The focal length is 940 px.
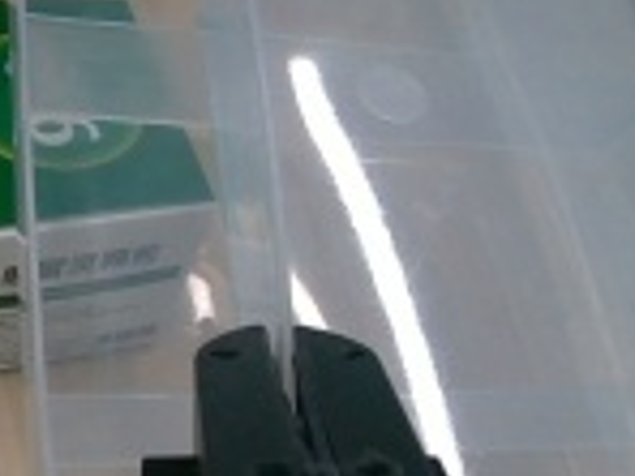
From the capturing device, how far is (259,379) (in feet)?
0.319

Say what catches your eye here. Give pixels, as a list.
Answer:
- carton (53,177)

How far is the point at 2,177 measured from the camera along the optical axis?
245 mm

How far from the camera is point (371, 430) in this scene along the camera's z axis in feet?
0.282

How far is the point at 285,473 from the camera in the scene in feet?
0.261
